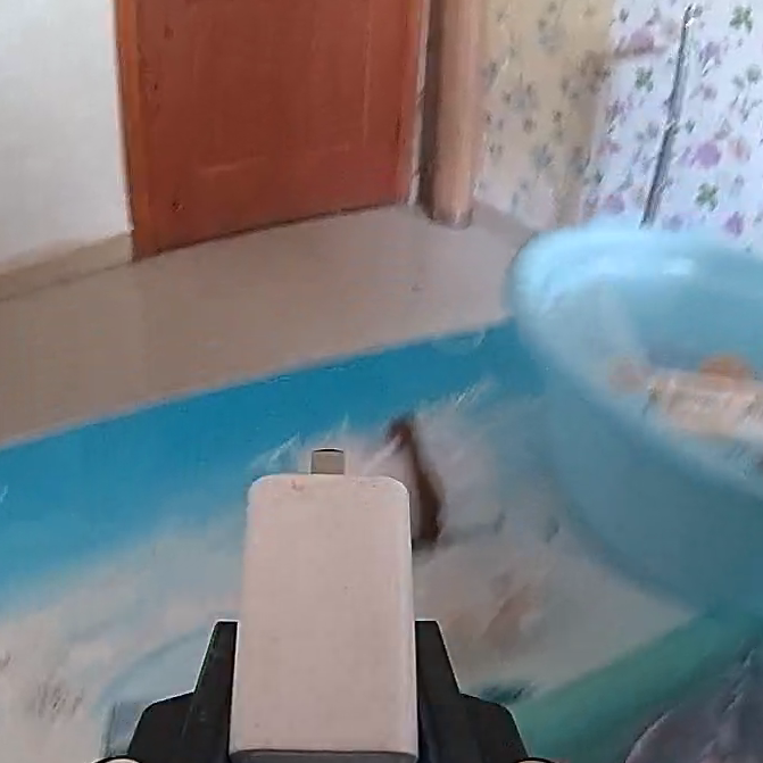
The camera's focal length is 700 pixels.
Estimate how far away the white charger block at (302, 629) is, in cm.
9.5
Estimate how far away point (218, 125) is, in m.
1.560
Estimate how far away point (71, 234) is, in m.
1.543
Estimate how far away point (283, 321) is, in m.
1.461
